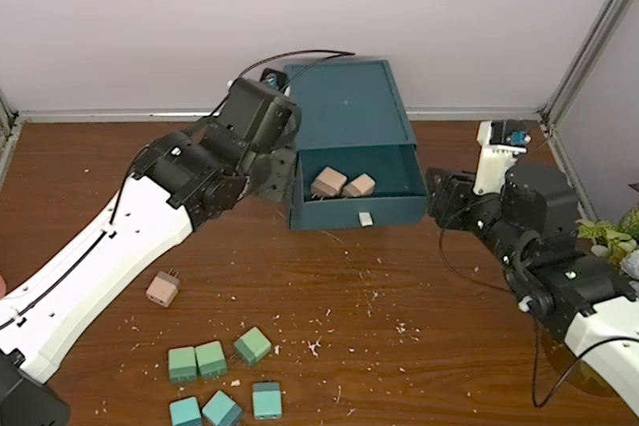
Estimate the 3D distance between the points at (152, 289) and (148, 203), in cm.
49.2
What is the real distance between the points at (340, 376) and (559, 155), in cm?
71.7
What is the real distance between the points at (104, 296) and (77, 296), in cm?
3.2
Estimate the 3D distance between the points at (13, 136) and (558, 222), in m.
1.059
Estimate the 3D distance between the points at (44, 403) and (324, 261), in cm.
63.1
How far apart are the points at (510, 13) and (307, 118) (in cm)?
47.8
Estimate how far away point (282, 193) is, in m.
0.682
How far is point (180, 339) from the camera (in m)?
0.920
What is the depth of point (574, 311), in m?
0.526
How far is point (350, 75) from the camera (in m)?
0.989
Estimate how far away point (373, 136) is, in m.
0.894
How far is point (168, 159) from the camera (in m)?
0.523
